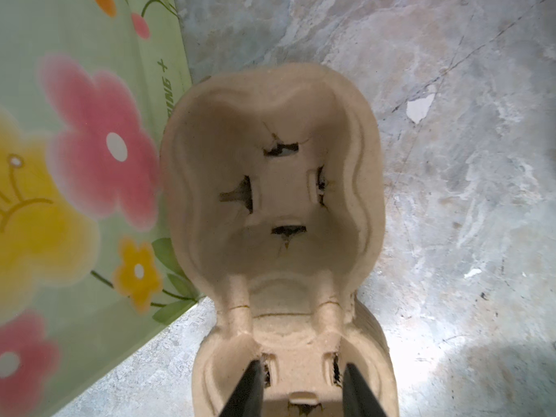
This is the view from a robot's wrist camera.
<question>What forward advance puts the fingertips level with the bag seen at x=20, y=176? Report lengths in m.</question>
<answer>About 0.016 meters</answer>
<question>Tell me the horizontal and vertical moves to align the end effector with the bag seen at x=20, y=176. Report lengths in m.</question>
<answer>Left 0.080 meters, up 0.062 meters</answer>
